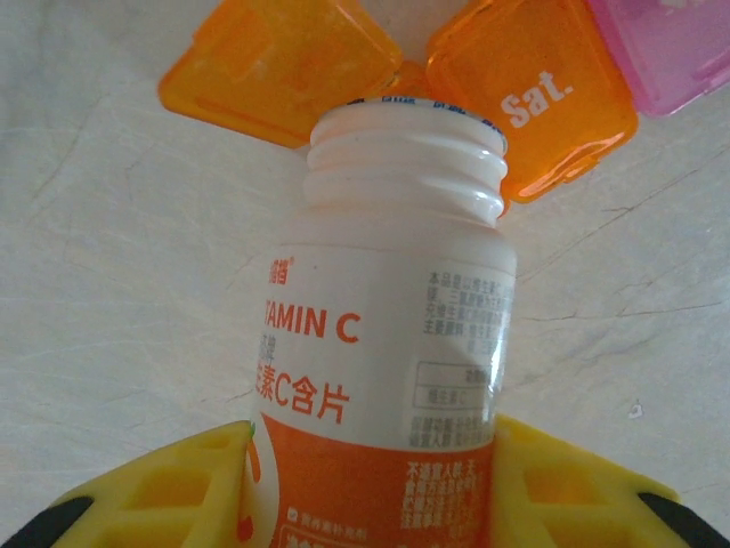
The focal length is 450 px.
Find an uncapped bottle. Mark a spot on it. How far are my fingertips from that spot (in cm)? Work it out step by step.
Where the fingertips would meet: at (362, 445), depth ~ 9.3 cm
Uncapped bottle: at (394, 309), depth ~ 6.8 cm
Forward = object depth - fingertip depth = 6.8 - 9.3 = -2.5 cm
Right of the fingertips ~ 0.5 cm
Down from the fingertips ~ -3.0 cm
Total distance = sqrt(forward**2 + right**2 + down**2) = sqrt((-2.5)**2 + 0.5**2 + (-3.0)**2) = 3.9 cm
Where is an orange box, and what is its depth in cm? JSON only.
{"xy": [536, 96], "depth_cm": 8.6}
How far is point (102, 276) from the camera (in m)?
0.145
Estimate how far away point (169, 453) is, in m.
0.075
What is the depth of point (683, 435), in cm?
18.1
